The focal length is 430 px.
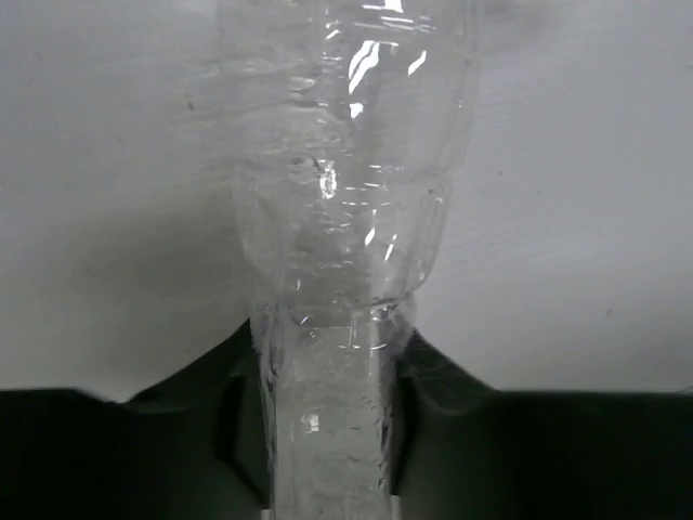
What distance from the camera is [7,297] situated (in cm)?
12.5

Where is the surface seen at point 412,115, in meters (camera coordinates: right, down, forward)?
(0.021, -0.050, 0.140)

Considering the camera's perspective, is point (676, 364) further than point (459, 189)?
Yes

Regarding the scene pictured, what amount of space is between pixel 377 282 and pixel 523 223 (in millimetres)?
68

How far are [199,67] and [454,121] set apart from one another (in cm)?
8.4

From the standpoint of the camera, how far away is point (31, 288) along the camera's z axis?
0.126 m

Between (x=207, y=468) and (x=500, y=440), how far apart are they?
0.045 m

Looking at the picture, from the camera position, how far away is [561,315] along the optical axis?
191 millimetres

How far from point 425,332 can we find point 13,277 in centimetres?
14.0

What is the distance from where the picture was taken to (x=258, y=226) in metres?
0.137

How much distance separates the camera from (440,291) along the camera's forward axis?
0.168 metres

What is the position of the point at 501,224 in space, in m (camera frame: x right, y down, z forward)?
(0.060, -0.016, 0.166)

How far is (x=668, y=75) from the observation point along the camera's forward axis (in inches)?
6.52

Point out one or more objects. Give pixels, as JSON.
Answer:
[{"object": "clear bottle", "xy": [347, 217]}]

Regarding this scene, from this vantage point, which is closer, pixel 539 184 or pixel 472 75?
pixel 472 75

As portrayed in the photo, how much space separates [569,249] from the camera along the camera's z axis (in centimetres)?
18.0

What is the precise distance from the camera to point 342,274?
0.138 metres

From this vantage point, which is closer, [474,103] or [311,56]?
[311,56]
